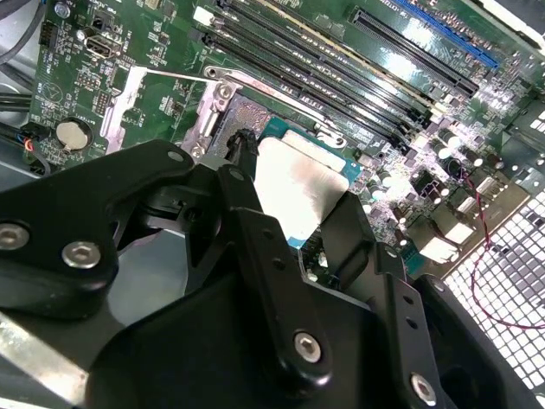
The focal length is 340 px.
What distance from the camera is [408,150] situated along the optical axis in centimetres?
21.9

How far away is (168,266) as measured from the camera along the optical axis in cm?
23.8

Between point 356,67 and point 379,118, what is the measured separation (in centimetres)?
3.7

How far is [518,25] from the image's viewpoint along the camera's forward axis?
134 millimetres

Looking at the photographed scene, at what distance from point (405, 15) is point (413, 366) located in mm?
191

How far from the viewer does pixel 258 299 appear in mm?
71

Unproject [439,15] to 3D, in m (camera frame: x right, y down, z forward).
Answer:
(0.089, -0.100, 0.179)

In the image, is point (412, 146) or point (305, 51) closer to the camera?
point (305, 51)

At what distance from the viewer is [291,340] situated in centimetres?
6.3

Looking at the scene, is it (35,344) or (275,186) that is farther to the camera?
(275,186)

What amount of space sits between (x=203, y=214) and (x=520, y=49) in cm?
15.3

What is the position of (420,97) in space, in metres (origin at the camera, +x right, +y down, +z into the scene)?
(0.092, -0.066, 0.211)

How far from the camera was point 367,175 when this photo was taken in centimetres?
24.8

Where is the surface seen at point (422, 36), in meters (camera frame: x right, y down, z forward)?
(0.088, -0.098, 0.199)

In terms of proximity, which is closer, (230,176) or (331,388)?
(331,388)

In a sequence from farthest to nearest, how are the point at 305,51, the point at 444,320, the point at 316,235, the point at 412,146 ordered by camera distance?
the point at 316,235, the point at 412,146, the point at 305,51, the point at 444,320

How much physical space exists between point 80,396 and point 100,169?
0.05m

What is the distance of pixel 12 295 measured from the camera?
0.186 ft

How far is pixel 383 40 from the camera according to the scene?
7.78 inches

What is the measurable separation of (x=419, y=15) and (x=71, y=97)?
216mm

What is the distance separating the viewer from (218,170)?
4.49 inches

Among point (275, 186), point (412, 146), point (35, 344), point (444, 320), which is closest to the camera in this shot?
point (35, 344)

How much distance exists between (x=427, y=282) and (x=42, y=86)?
0.24m
